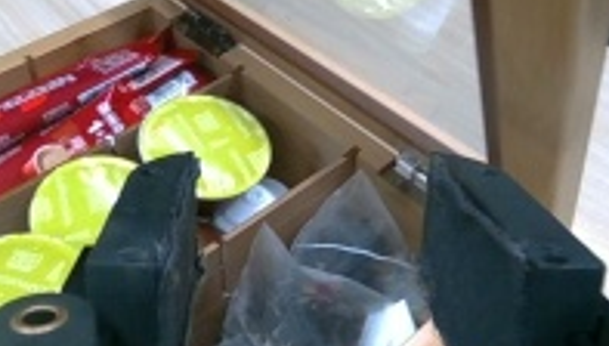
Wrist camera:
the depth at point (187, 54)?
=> ~312 mm
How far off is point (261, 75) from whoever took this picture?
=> ~297 mm
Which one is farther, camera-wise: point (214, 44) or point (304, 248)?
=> Point (214, 44)
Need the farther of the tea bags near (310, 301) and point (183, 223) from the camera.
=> The tea bags near (310, 301)
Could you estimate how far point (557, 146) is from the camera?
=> ~160 mm
